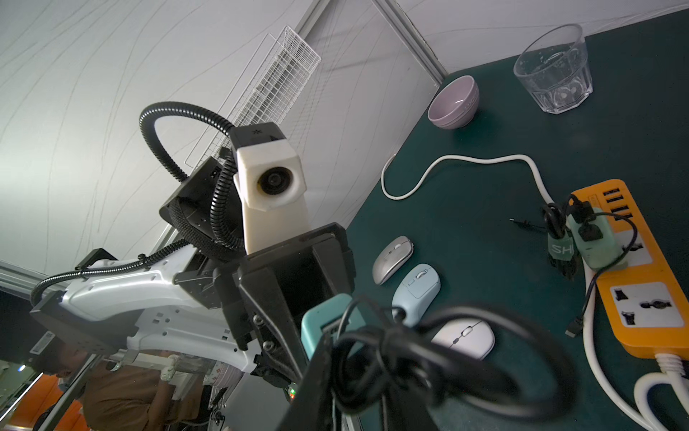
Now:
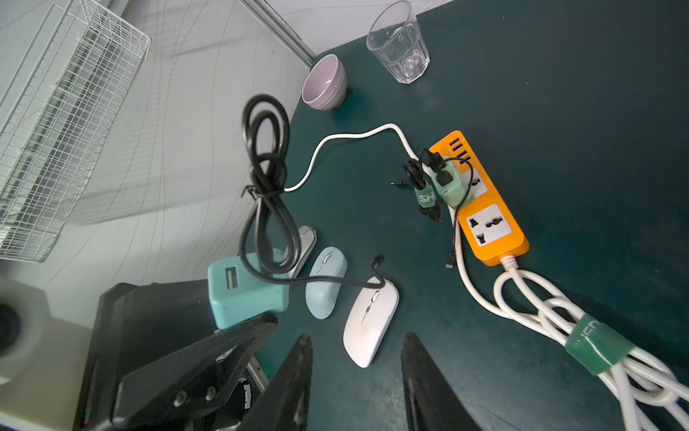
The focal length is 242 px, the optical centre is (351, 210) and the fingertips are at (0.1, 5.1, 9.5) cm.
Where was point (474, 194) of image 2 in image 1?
[630, 261]
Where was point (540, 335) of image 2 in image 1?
out of view
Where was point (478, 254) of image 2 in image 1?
[619, 335]
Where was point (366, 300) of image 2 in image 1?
[455, 331]
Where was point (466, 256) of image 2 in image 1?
[598, 331]
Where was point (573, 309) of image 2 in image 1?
out of view
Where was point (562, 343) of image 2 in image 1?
out of view
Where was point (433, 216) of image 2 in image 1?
[564, 271]
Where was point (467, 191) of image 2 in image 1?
[621, 255]
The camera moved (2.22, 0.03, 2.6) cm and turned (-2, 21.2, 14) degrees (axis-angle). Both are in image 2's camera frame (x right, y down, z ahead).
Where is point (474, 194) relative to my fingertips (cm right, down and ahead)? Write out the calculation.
Match in image 1: (630, 261)
Lens distortion: small
With the camera's turn undone = (630, 261) rotated by (2, -21.2, -14) degrees = (481, 198)
Parallax in x = 481 - 474 = 7 px, too small to triangulate
Estimated depth ~ 28.2 cm
Right of the camera ~ 14.2 cm
Down from the camera ~ -1.7 cm
Offset = (right, down, depth) - fingertips = (14.2, -1.7, 28.2) - (0.1, 5.1, 9.5) = (14.1, -6.8, 18.7) cm
Between the fingers? no
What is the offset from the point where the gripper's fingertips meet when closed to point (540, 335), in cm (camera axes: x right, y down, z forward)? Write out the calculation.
Match in image 1: out of view, so can't triangulate
Estimated depth ~ 23.0 cm
Right of the camera ~ 17.9 cm
Down from the camera ~ 11.1 cm
Offset = (right, down, depth) - fingertips = (17.9, 11.1, 23.0) - (0.1, 5.1, 9.5) = (17.8, 6.0, 13.5) cm
Between the fingers? no
